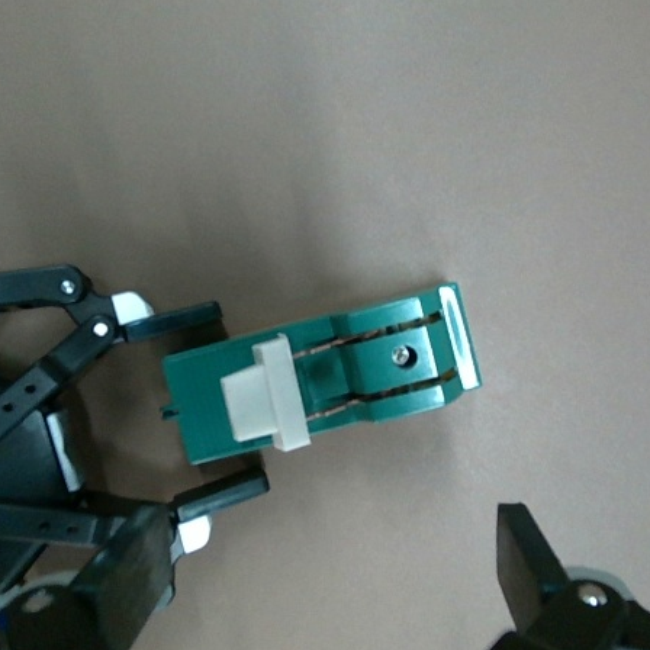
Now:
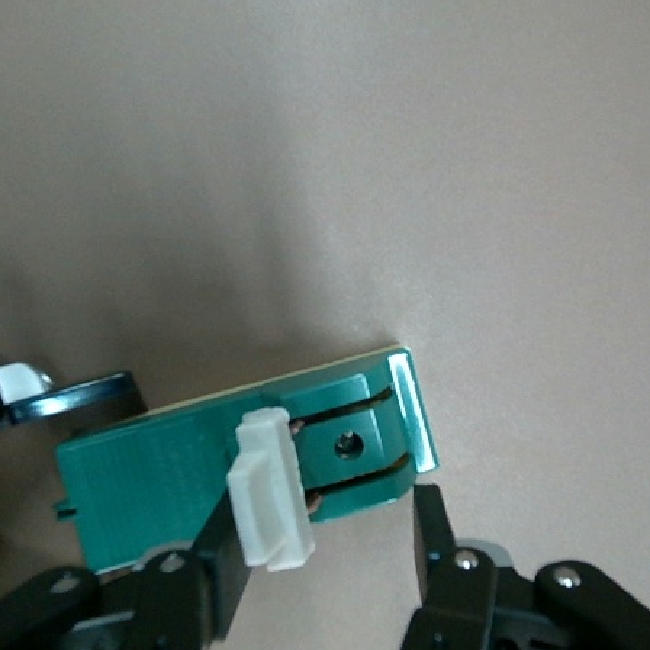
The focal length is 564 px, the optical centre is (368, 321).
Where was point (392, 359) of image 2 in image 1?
[442, 290]
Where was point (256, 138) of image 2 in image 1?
[323, 101]
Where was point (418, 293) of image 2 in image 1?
[466, 237]
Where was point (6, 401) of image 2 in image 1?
[121, 321]
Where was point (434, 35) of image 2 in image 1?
[482, 4]
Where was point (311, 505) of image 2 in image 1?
[373, 407]
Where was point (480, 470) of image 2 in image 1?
[520, 396]
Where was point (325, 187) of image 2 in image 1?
[384, 143]
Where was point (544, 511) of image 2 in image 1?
[578, 435]
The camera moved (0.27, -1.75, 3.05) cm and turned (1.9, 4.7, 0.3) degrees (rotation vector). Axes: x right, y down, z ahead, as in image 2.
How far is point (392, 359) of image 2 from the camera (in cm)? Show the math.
In image 1: (442, 290)
Lens distortion: small
Without the rotation = (442, 290) rotated by (-1.9, -4.7, -0.3) degrees = (395, 309)
Shift in y = 309 − 359 = -50 px
Pixels from centre = 309 − 321 = -12 px
Depth = (focal length × move down − pixels from centre × move ahead) ÷ shift = (564 × (-1.75) − (-12) × 3.05) ÷ (-50) = (-987 − (-36.6)) ÷ (-50) = -950.4 ÷ (-50) = 19.0 cm
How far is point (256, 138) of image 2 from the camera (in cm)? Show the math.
In image 1: (323, 101)
Lens distortion: small
Without the rotation = (323, 101) rotated by (-1.9, -4.7, -0.3) degrees = (276, 121)
Shift in x = 276 − 256 = 20 px
Pixels from centre = 276 − 368 = -92 px
Depth = (focal length × move right − pixels from centre × move ahead) ÷ shift = (564 × 0.27 − (-92) × 3.05) ÷ 20 = (152.28 − (-280.6)) ÷ 20 = 432.88 ÷ 20 = 21.6 cm
